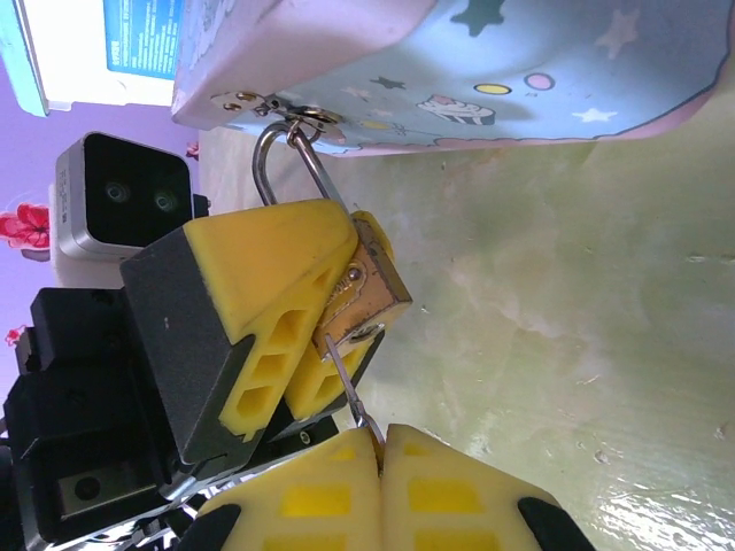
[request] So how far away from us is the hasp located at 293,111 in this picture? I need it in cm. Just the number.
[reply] 12.5
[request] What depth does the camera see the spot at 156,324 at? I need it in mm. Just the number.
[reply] 115
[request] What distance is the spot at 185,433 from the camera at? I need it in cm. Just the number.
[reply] 10.6
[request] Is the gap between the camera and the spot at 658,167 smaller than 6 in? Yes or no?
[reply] Yes
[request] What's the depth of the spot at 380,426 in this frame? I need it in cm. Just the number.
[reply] 20.8
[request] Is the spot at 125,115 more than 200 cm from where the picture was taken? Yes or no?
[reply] No
